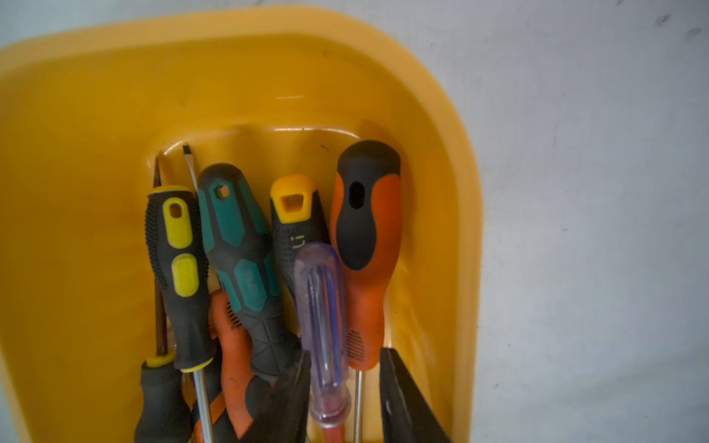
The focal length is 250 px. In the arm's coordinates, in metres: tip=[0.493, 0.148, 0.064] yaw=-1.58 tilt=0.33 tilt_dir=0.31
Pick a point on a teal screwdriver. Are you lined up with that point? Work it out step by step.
Teal screwdriver: pixel (237, 239)
Where the gripper would land: (349, 347)
Gap right in the image ≈ -0.049 m
Gap up in the image ≈ 0.042 m
Image right, in the arm's axes = (cos(yaw), sin(yaw)) = (cos(-1.58), sin(-1.58)) = (-0.009, -1.000)
Image up, in the arm's axes = (-sin(yaw), cos(yaw)) = (1.000, -0.009)
Move = gap right × image right + gap up × image up = -0.049 × (-0.009, -1.000) + 0.042 × (1.000, -0.009) = (0.042, 0.049) m
New position = tip + move = (0.493, 0.148) + (0.042, 0.049) = (0.535, 0.197) m
Distance to move = √(0.042² + 0.049²) = 0.065 m
Lined up (within 0.02 m)? 0.065 ≥ 0.02, so no
